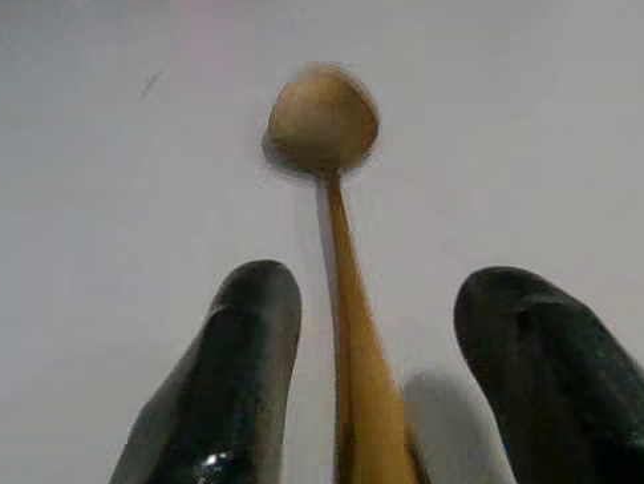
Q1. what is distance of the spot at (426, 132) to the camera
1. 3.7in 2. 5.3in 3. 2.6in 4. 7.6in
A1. 4. 7.6in

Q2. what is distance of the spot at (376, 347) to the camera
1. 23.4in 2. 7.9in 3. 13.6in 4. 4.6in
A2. 4. 4.6in

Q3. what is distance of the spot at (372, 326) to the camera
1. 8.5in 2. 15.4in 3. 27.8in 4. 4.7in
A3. 4. 4.7in

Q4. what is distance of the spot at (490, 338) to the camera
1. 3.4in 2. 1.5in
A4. 1. 3.4in

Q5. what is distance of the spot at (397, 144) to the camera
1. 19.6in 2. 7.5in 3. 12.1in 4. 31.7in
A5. 2. 7.5in

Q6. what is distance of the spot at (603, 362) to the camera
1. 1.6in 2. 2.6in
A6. 2. 2.6in

